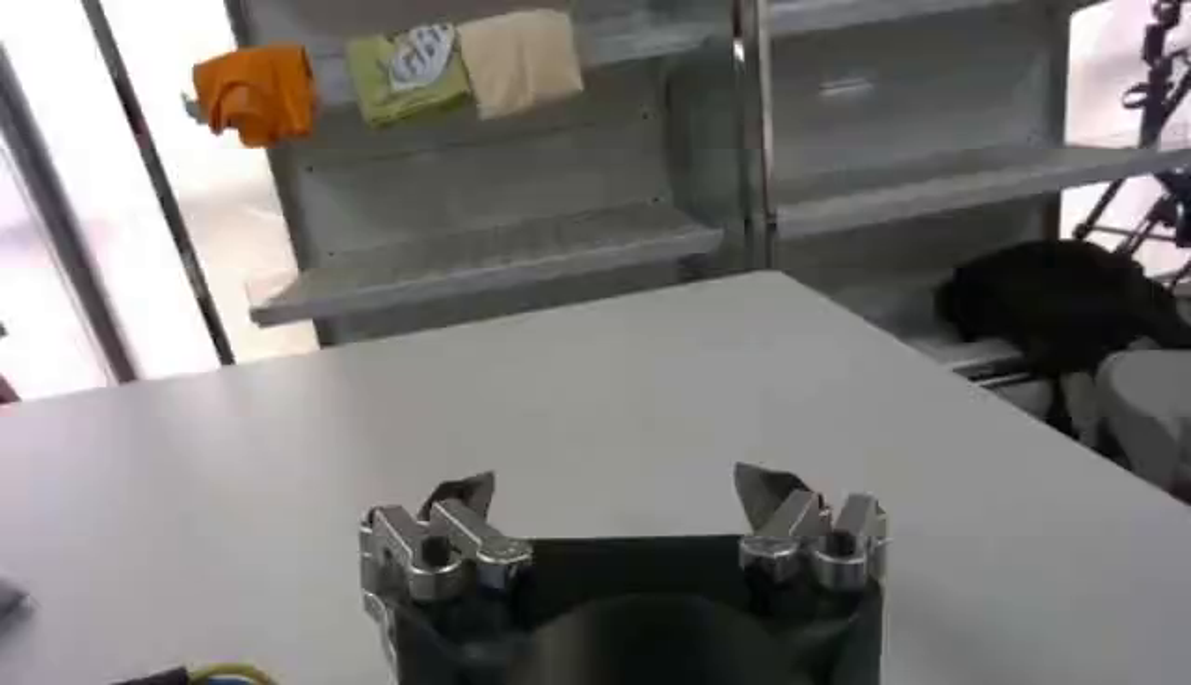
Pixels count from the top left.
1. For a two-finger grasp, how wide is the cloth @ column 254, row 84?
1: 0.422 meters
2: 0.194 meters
2
